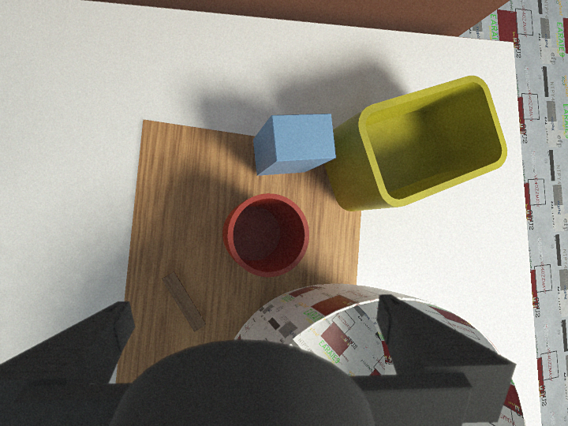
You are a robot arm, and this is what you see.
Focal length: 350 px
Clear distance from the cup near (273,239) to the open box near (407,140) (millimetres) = 74
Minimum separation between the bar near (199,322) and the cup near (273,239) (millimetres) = 61
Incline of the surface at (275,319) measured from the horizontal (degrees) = 87
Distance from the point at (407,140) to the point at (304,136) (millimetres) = 197
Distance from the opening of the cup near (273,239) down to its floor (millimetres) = 84
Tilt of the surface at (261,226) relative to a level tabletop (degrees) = 0
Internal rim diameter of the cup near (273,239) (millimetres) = 70
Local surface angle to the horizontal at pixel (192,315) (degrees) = 1
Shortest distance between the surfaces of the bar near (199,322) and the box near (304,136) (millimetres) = 144
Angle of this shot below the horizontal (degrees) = 75
